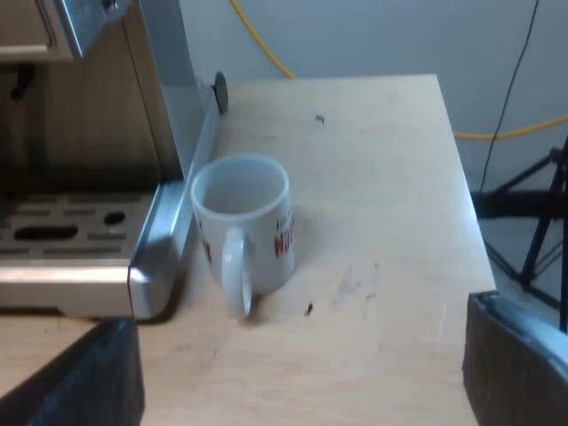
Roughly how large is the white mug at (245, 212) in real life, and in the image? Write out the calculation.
Physical size ≈ 12.5 cm
Opposite edges: (233, 155), (262, 293)
Size in the image = √((262 − 233)² + (293 − 155)²) = 141 px
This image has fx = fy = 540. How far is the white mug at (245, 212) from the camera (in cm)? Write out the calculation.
Depth = focal length × physical size / size in the image = 540 × 12.5 / 141 = 47.9 cm
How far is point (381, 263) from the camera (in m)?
0.508
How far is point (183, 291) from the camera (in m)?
0.495
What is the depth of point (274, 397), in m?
0.415
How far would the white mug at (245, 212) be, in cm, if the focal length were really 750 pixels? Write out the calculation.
Depth = focal length × physical size / size in the image = 750 × 12.5 / 141 = 66.5 cm
